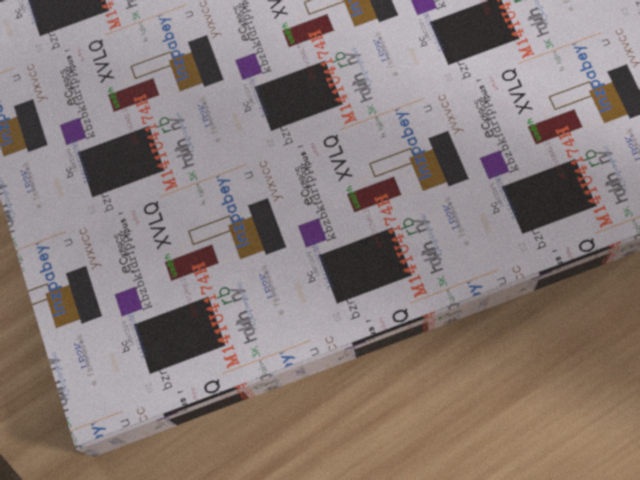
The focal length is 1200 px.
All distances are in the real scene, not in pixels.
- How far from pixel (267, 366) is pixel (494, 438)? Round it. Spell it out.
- seven centimetres
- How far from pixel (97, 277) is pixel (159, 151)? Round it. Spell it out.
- five centimetres
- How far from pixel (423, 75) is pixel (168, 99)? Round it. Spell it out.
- eight centimetres
